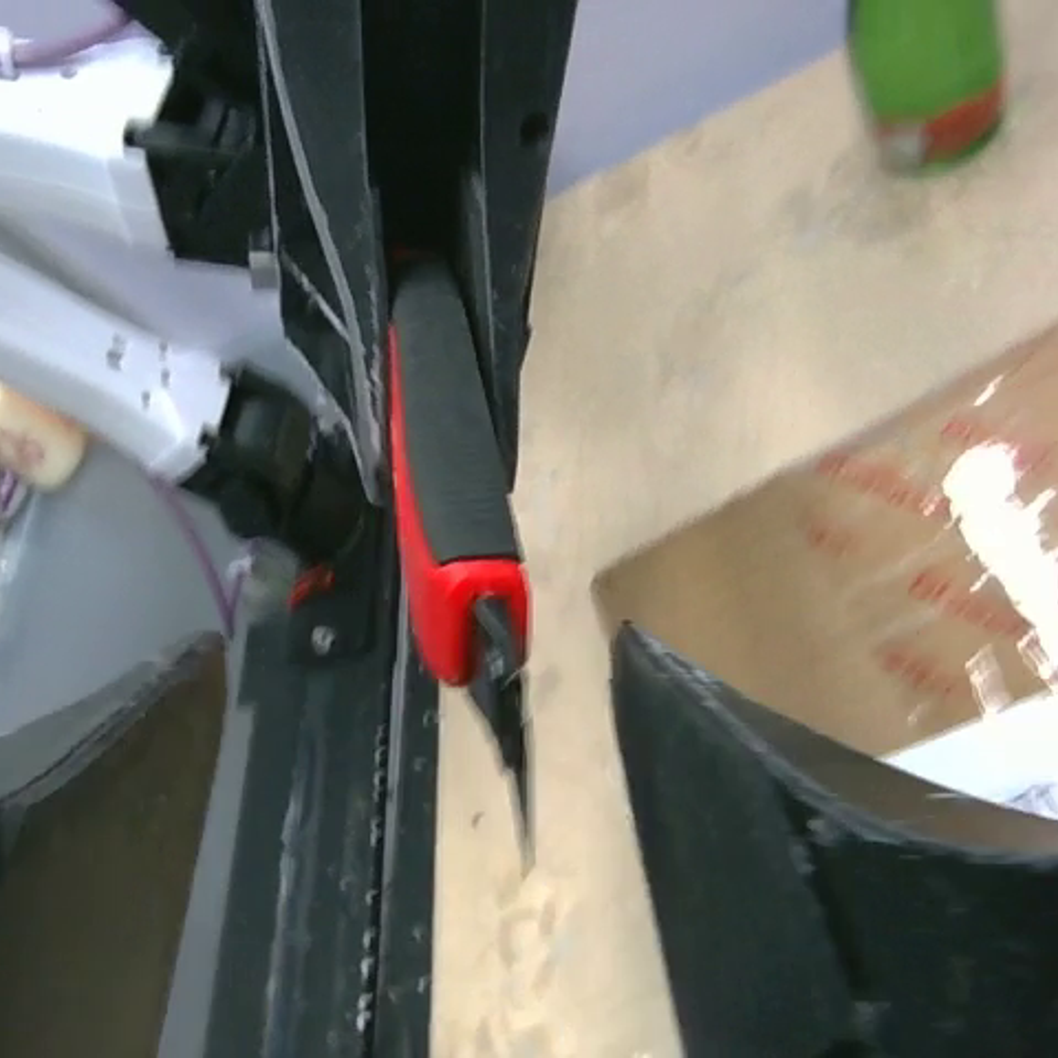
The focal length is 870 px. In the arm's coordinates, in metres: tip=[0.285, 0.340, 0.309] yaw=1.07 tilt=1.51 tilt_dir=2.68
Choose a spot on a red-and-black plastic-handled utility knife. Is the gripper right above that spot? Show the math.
Red-and-black plastic-handled utility knife: at (461, 556)
Going straight down, the gripper lands at: (831, 932)
Gap right in the picture: about 0.023 m (as if seen from straight overhead; perspective puts the point's pixel left of the landing spot)
Gap up in the picture: about -0.003 m
Picture right, in the arm's axes = (cos(yaw), sin(yaw)) = (cos(1.07), sin(1.07)) = (0.480, 0.877)
Picture up, in the arm's axes = (-sin(yaw), cos(yaw)) = (-0.877, 0.480)
Move = gap right * picture right + gap up * picture up = 0.023 * (0.480, 0.877) + (-0.003) * (-0.877, 0.480) = (0.014, 0.019) m
Target = tip + move = (0.285, 0.340) + (0.014, 0.019) = (0.299, 0.359) m
Distance to move = sqrt(0.014^2 + 0.019^2) = 0.024 m
Lined up (within 0.02 m)? 0.024 >= 0.02, so no
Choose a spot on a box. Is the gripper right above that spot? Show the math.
Box: at (902, 594)
Going straight down, the gripper lands at: (831, 932)
Gap right in the picture: about 0.071 m
Gap up in the picture: about 0.034 m
Picture right, in the arm's axes = (cos(yaw), sin(yaw)) = (cos(1.07), sin(1.07)) = (0.480, 0.877)
Picture up, in the arm's axes = (-sin(yaw), cos(yaw)) = (-0.877, 0.480)
Move = gap right * picture right + gap up * picture up = 0.071 * (0.480, 0.877) + 0.034 * (-0.877, 0.480) = (0.004, 0.079) m
Target = tip + move = (0.285, 0.340) + (0.004, 0.079) = (0.289, 0.419) m
Distance to move = sqrt(0.004^2 + 0.079^2) = 0.079 m
Lined up (within 0.02 m)? 0.079 >= 0.02, so no
